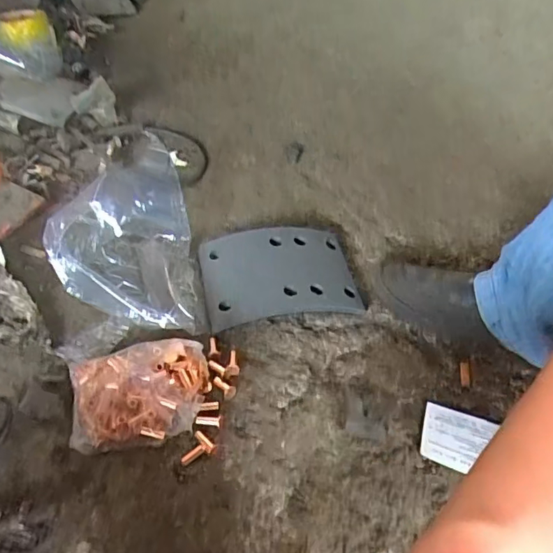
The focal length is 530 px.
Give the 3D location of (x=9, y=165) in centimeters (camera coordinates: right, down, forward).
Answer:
(-39.3, -16.4, 77.3)

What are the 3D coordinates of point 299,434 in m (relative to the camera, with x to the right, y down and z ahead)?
(0.022, 0.156, 0.517)

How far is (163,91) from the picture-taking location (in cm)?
114.4

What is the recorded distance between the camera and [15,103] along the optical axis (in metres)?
0.85

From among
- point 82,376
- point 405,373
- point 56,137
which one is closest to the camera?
point 82,376

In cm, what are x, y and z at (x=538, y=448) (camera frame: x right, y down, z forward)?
(14.0, 9.2, 28.0)

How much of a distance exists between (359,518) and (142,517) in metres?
0.19

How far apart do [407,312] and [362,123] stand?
0.57 m

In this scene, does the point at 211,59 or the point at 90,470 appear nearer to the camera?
the point at 90,470

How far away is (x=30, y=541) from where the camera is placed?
438 mm

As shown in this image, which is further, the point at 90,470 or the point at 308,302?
the point at 308,302

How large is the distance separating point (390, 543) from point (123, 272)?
1.355 ft

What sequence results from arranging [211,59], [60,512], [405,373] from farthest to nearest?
[211,59]
[405,373]
[60,512]

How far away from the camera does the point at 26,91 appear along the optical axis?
861 mm

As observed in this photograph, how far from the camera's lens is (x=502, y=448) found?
0.973ft

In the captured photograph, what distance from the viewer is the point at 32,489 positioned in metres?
0.47

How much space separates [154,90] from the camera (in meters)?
1.17

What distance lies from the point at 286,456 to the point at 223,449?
0.06 m

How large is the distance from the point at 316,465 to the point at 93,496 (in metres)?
0.20

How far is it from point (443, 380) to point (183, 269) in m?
0.33

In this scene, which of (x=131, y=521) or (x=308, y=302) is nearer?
(x=131, y=521)

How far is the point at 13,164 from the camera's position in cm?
77.7

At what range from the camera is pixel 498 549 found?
258 millimetres
